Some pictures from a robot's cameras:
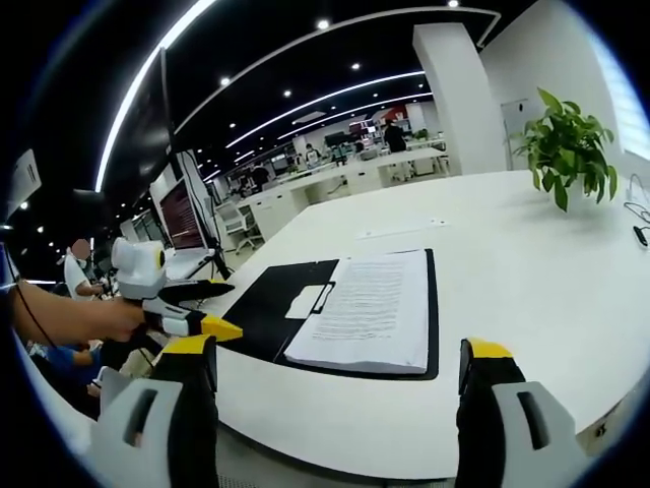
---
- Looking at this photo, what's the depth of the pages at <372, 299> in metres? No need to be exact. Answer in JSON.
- {"result_m": 0.4}
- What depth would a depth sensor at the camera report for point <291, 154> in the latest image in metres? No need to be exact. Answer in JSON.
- {"result_m": 5.7}
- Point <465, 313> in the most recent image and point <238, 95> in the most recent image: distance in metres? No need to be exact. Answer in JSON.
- {"result_m": 4.6}
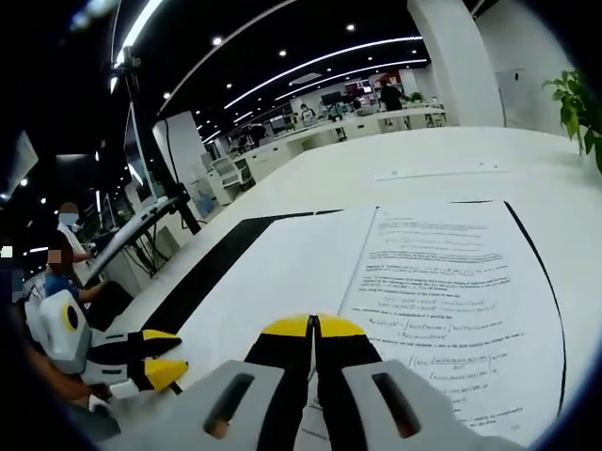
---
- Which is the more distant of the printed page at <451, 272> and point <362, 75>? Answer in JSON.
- {"result": "point <362, 75>"}
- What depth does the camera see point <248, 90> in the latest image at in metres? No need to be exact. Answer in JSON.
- {"result_m": 4.2}
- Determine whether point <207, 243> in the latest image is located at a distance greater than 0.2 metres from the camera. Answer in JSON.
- {"result": true}
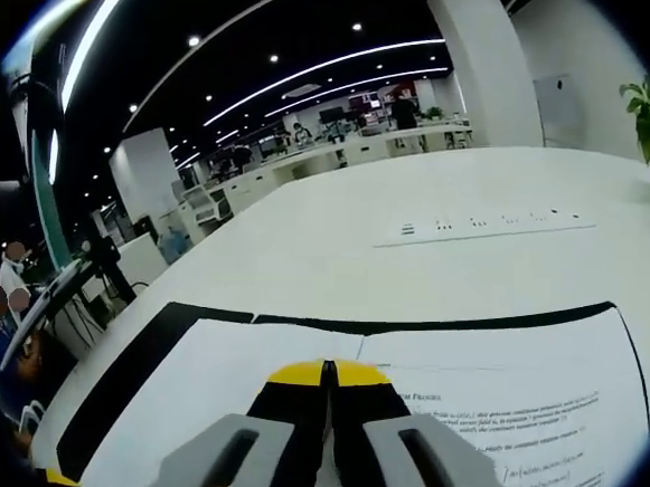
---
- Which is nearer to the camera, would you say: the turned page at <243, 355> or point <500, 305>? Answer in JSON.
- {"result": "point <500, 305>"}
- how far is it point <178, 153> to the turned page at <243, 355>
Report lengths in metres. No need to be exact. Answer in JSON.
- {"result_m": 6.1}
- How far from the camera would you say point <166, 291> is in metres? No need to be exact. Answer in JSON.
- {"result_m": 0.3}
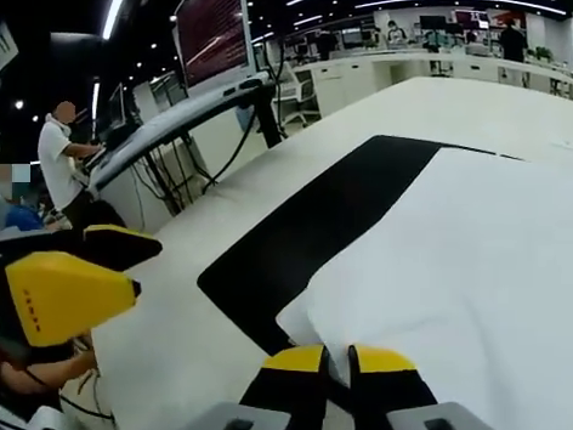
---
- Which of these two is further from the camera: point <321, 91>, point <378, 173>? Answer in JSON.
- {"result": "point <321, 91>"}
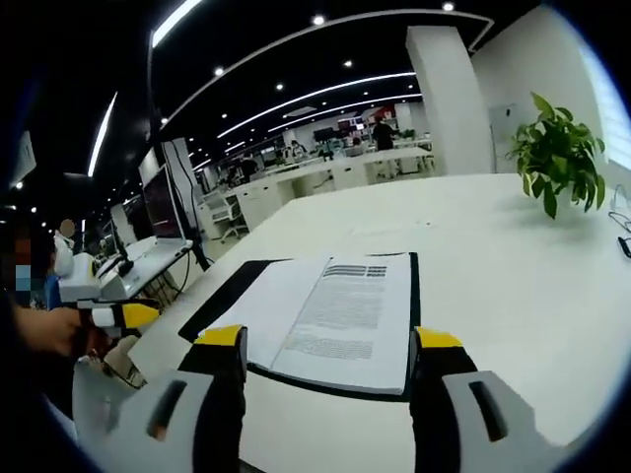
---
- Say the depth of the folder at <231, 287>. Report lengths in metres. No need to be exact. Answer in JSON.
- {"result_m": 0.5}
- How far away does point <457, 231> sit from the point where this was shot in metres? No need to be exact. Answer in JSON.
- {"result_m": 0.5}
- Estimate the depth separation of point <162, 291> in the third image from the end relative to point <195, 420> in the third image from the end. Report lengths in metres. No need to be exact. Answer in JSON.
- {"result_m": 0.2}
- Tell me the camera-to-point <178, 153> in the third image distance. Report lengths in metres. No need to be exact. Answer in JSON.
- {"result_m": 4.6}
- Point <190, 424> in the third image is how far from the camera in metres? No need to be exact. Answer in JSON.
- {"result_m": 0.1}
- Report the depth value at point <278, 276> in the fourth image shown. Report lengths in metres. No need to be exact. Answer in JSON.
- {"result_m": 0.2}
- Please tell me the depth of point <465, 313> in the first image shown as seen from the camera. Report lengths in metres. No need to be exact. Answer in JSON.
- {"result_m": 0.3}
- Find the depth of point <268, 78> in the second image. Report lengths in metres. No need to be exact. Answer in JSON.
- {"result_m": 4.0}
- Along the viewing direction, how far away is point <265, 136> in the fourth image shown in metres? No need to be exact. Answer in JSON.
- {"result_m": 0.5}
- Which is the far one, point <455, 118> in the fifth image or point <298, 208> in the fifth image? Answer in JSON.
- {"result": "point <455, 118> in the fifth image"}
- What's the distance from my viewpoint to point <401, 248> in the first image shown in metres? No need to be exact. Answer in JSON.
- {"result_m": 0.5}
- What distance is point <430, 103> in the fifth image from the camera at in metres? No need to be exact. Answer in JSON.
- {"result_m": 2.0}
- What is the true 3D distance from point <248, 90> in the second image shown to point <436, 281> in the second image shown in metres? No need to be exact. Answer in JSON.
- {"result_m": 5.9}
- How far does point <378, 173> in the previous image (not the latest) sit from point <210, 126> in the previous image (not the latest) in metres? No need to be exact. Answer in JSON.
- {"result_m": 1.7}
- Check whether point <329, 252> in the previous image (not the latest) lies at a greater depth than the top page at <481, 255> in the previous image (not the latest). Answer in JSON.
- {"result": true}
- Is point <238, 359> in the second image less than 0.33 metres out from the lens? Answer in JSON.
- {"result": true}
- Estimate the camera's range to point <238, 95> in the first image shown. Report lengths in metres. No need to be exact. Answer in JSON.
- {"result_m": 3.1}
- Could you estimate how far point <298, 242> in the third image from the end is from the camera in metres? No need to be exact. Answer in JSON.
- {"result_m": 0.3}
